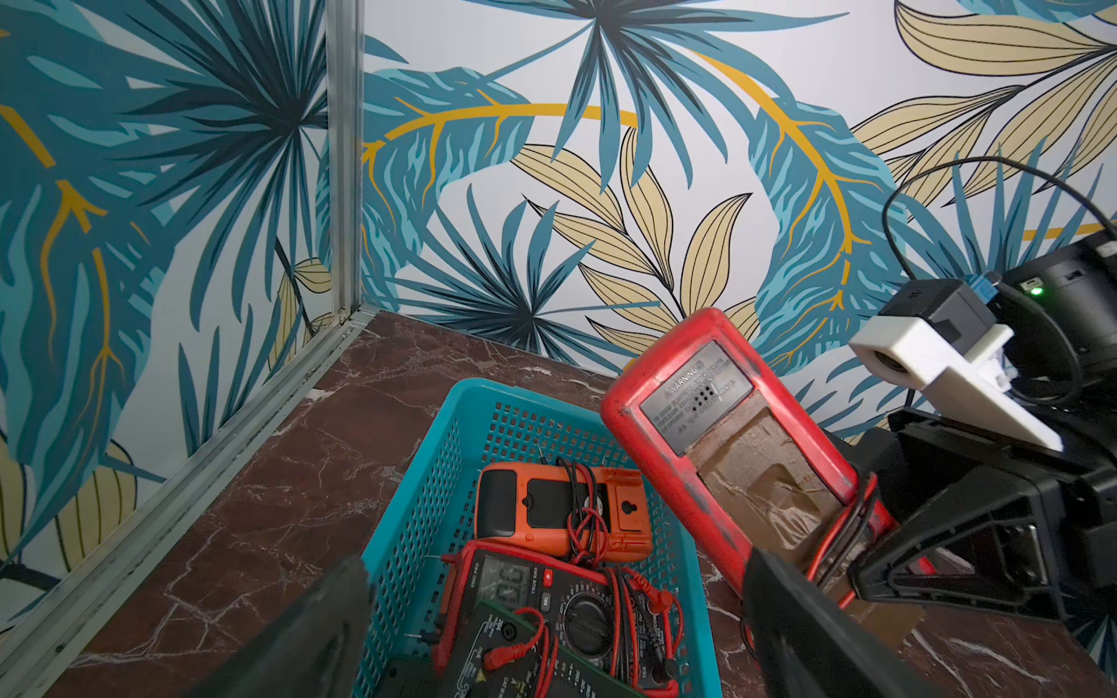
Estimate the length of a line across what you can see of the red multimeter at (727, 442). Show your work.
True span ≈ 8.6 cm
Edges: (663, 497), (789, 391)
Span in the image = sqrt((789 - 663)^2 + (497 - 391)^2) = 165 px
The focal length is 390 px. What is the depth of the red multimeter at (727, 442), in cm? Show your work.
Depth = focal length * true span / span in the image = 390 * 8.6 / 165 = 20.3 cm
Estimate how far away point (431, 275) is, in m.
0.667
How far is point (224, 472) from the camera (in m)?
0.392
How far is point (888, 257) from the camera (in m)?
0.623
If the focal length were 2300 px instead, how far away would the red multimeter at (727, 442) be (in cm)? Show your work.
Depth = focal length * true span / span in the image = 2300 * 8.6 / 165 = 119.9 cm
